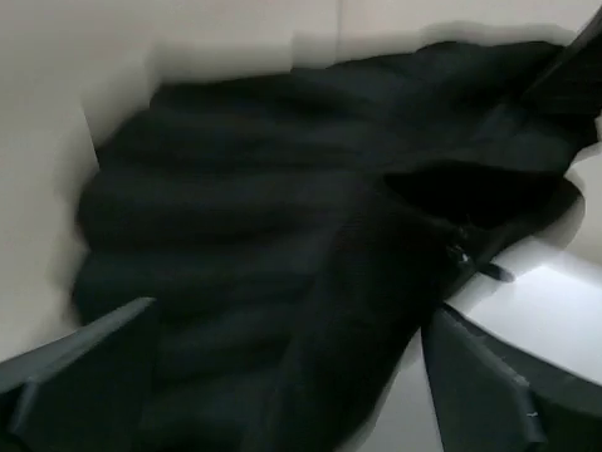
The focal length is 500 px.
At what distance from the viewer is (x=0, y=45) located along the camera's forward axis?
51.0 cm

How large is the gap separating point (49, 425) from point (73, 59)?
0.578 metres

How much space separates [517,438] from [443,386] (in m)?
0.045

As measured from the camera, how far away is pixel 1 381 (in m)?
0.083

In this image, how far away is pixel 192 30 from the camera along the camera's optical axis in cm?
69.3

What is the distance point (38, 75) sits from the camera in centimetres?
55.0

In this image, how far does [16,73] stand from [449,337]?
22.25 inches

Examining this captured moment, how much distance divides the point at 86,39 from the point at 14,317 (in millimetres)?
366

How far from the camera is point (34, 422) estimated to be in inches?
3.21

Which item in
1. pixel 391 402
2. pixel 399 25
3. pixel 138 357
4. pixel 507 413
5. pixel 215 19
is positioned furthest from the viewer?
pixel 399 25

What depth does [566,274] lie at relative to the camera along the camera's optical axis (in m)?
0.744

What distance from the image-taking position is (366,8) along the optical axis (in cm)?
93.0

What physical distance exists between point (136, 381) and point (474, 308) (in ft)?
2.101

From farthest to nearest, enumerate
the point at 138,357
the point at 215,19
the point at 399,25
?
the point at 399,25
the point at 215,19
the point at 138,357

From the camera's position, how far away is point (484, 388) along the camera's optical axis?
9.3 centimetres

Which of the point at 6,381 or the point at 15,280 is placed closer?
the point at 6,381

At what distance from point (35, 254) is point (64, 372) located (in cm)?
62.5

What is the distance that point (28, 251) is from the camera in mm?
632

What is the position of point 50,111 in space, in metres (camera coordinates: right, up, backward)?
(-0.288, 0.132, -0.576)

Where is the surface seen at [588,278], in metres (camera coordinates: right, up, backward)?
(0.438, -0.079, -0.736)

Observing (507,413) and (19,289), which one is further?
(19,289)

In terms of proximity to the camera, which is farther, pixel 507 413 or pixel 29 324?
pixel 29 324

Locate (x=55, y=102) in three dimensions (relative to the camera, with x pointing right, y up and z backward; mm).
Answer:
(-282, 142, -577)
